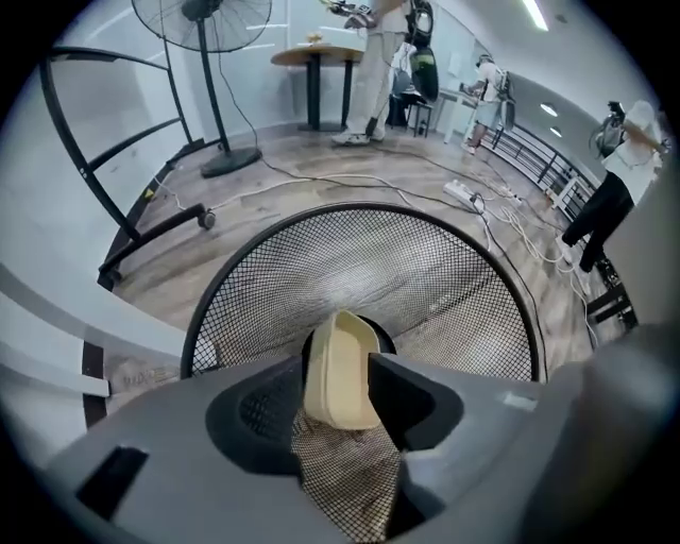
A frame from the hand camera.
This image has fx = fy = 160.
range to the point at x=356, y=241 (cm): 46.5
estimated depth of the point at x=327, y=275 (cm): 40.1
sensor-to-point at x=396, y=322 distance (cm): 35.1
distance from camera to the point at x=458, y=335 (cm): 33.9
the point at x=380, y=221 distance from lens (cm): 52.0
